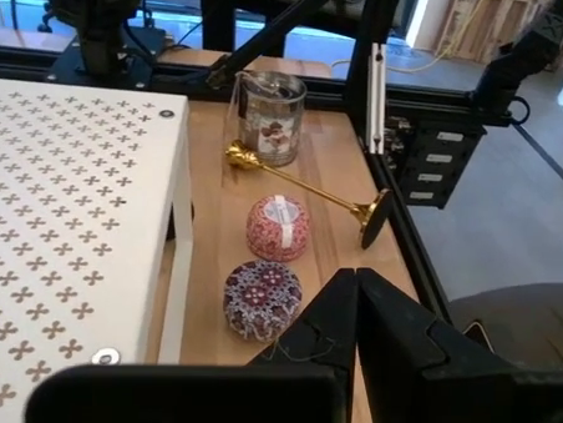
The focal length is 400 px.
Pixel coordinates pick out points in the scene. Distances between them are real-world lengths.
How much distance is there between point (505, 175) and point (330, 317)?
7.802 ft

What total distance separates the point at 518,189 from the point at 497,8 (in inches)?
73.35

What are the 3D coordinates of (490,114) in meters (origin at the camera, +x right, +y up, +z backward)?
(0.357, 0.166, -0.660)

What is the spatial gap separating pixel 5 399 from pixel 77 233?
0.08m

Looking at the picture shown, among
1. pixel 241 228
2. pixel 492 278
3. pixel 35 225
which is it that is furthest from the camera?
pixel 492 278

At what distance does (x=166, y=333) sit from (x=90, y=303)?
0.16 metres

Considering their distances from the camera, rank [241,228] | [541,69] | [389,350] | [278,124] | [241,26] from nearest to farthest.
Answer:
1. [389,350]
2. [241,228]
3. [278,124]
4. [541,69]
5. [241,26]

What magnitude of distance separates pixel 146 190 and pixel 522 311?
65.1 cm

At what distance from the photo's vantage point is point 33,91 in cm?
27.8

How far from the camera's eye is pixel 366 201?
487 mm

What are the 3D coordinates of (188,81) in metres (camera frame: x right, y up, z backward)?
(-0.131, 0.186, -0.591)

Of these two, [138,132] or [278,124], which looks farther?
[278,124]

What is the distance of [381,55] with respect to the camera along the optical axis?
56.2 cm

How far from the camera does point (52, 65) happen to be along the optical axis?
59.6cm

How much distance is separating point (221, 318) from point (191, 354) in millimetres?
39

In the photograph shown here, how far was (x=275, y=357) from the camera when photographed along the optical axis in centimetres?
6.1

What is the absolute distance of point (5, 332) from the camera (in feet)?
0.52

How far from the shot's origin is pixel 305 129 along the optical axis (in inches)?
23.26

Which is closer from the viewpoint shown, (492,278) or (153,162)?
(153,162)

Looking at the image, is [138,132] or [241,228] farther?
[241,228]

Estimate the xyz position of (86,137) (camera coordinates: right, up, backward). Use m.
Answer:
(-0.115, 0.044, -0.249)

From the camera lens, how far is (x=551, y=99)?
300.3 cm

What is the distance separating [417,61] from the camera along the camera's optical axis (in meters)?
3.13
